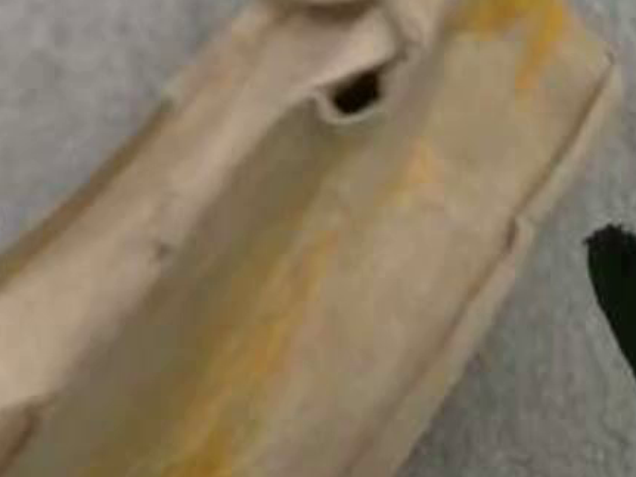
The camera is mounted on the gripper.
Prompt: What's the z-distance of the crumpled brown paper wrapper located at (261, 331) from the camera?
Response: 14.9 cm

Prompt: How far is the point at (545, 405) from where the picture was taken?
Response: 17.8 cm

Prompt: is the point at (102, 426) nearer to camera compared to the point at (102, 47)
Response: yes

